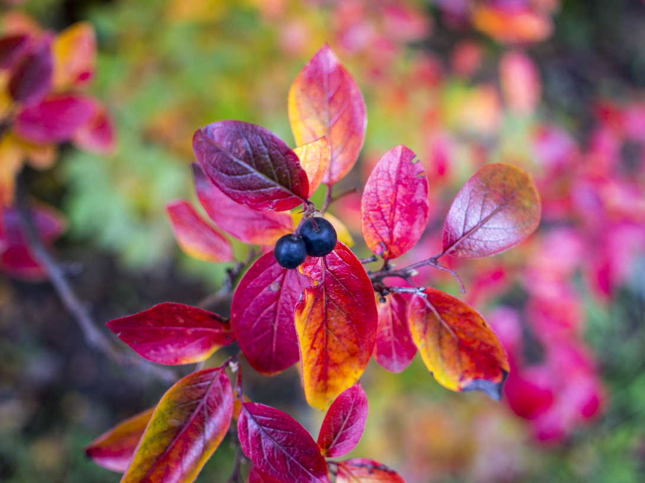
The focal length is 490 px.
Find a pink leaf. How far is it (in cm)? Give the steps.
Pixel: (268, 314)
Edges: (267, 375), (270, 252)
Apparent size = sqrt((270 - 267)**2 + (375 - 252)**2) = 123 px
Real size ~ 3.2 cm
Distance from the camera = focal length * real size / apparent size = 490 * 3.2 / 123 = 12.7 cm
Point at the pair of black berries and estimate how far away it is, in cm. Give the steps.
Pixel: (306, 243)
Edges: (276, 259), (334, 227)
Apparent size = sqrt((334 - 276)**2 + (259 - 227)**2) = 66 px
Real size ~ 1.5 cm
Distance from the camera = focal length * real size / apparent size = 490 * 1.5 / 66 = 11.1 cm
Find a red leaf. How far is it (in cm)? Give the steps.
Pixel: (335, 324)
Edges: (325, 407), (341, 243)
Apparent size = sqrt((341 - 325)**2 + (407 - 243)**2) = 165 px
Real size ~ 4.0 cm
Distance from the camera = focal length * real size / apparent size = 490 * 4.0 / 165 = 11.9 cm
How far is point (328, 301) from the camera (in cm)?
11.8
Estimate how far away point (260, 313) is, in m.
0.127
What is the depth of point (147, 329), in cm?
12.6
